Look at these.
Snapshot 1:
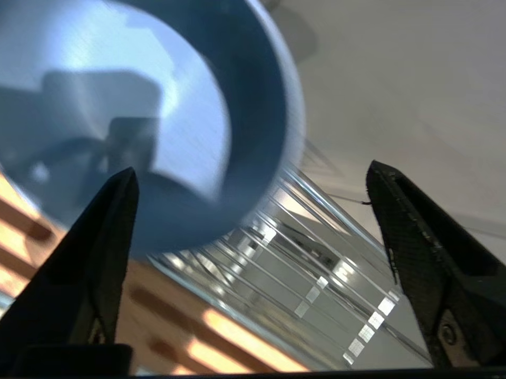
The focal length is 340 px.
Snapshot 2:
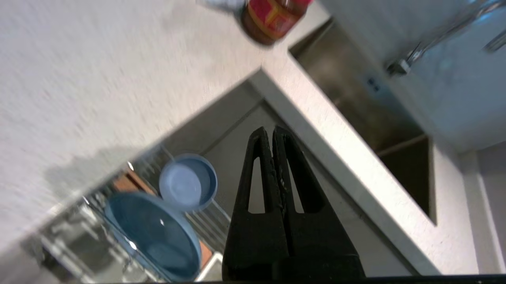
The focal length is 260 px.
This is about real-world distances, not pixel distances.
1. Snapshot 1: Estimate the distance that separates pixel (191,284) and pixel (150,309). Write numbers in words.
two centimetres
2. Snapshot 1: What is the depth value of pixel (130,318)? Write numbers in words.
sixteen centimetres
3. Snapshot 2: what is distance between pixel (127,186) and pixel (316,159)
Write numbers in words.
thirty-seven centimetres
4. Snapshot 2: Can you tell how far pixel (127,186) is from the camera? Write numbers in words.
fifty centimetres
